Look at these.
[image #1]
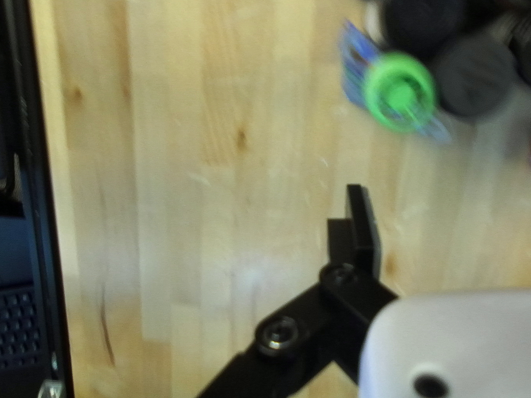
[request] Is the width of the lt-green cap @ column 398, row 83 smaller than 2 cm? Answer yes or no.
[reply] No
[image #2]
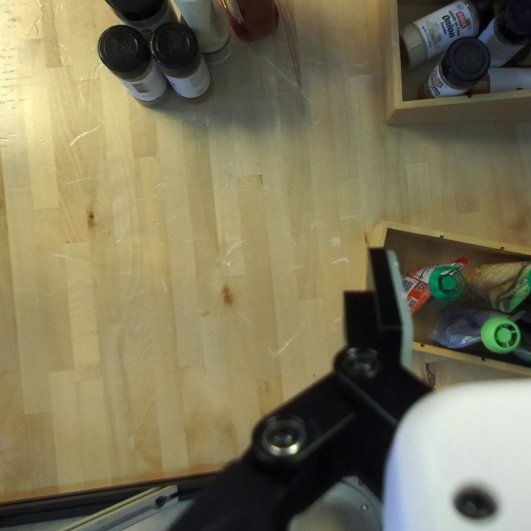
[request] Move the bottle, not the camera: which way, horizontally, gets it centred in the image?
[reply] Right
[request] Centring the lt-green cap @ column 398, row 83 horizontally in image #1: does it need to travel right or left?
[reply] Left
